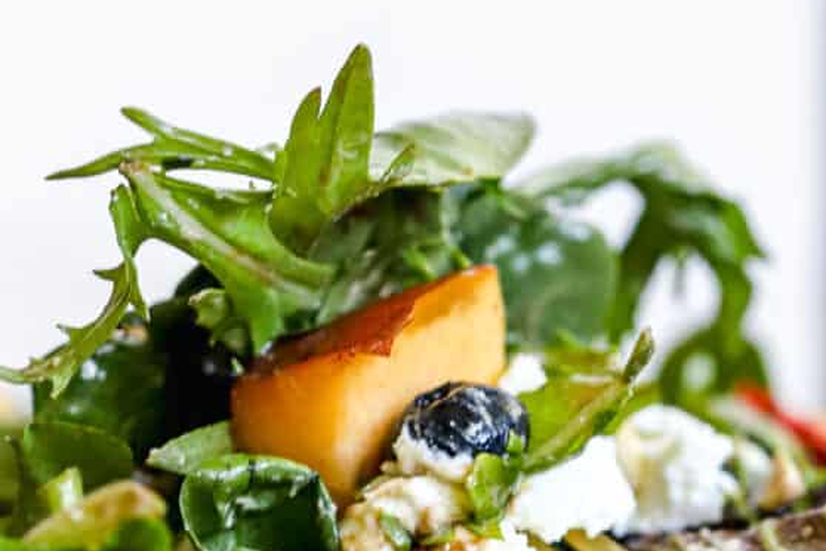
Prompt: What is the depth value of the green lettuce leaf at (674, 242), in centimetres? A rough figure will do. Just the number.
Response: 46

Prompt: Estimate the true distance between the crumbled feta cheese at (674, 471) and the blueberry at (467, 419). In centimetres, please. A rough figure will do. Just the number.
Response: 4

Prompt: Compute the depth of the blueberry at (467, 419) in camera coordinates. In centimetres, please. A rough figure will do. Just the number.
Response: 38

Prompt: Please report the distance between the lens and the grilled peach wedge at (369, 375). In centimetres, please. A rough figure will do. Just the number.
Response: 38

